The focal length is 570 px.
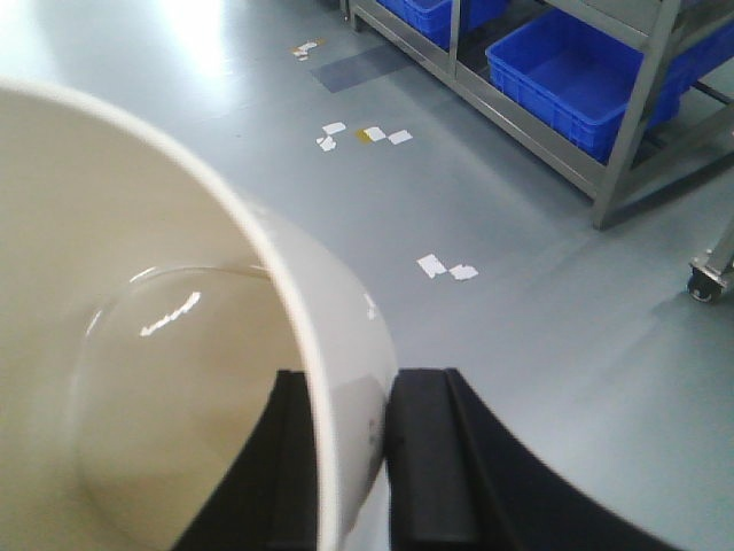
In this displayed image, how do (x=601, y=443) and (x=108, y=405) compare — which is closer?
(x=108, y=405)

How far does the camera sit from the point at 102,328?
0.192 m

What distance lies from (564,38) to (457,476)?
66.46 inches

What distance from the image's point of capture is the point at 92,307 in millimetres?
190

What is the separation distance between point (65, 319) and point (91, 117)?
8.7cm

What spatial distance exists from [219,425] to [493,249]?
4.131 ft

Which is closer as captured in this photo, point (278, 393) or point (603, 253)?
point (278, 393)

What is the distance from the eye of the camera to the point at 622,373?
1.170 m

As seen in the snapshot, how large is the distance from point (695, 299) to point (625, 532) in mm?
1381

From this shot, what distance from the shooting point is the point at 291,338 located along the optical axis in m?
0.190

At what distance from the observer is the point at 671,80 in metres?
1.281

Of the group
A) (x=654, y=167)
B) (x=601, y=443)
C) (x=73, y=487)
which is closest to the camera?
(x=73, y=487)

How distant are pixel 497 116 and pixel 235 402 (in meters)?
1.488

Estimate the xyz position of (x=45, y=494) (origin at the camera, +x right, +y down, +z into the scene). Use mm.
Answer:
(-101, 74, 180)

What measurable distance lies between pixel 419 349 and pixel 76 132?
1145 mm

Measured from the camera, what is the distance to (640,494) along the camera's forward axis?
3.362ft

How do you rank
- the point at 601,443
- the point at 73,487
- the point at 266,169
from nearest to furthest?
1. the point at 73,487
2. the point at 601,443
3. the point at 266,169

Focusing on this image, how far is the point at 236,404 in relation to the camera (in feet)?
0.635

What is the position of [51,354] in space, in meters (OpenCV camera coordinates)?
(-0.103, 0.031, 0.186)

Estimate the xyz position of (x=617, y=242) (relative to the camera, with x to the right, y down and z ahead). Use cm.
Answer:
(59.9, -3.5, 138.5)

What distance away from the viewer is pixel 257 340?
0.193 metres

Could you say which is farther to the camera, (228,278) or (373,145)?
(373,145)

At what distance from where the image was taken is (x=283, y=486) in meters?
0.084
